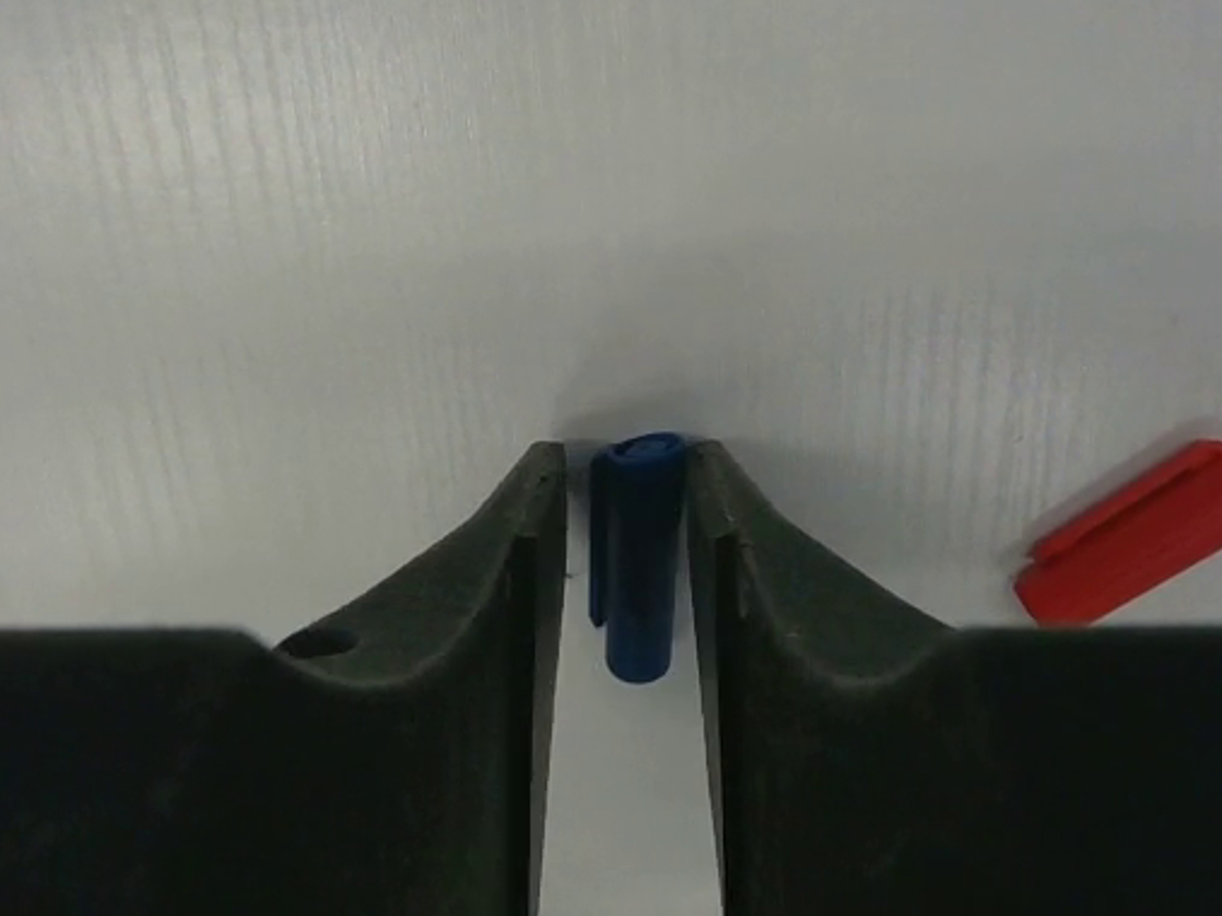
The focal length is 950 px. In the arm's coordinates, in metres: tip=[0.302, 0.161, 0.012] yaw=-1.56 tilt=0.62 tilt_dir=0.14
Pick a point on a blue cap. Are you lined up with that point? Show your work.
Blue cap: at (642, 473)
Spot straight below the gripper: (626, 460)
Offset right in the picture ≈ 0.003 m
Offset up in the picture ≈ 0.001 m
Picture right, in the arm's axes = (cos(yaw), sin(yaw)) = (cos(-1.56), sin(-1.56)) = (0.011, -1.000)
Picture up, in the arm's axes = (-sin(yaw), cos(yaw)) = (1.000, 0.011)
Move = offset right · picture right + offset up · picture up = 0.003 · (0.011, -1.000) + 0.001 · (1.000, 0.011) = (0.001, -0.003) m
Target = tip + move = (0.302, 0.161) + (0.001, -0.003) = (0.303, 0.158) m
Distance to move = √(0.001² + (-0.003)²) = 0.003 m
Lined up (within 0.02 m)? 0.003 < 0.02, so yes
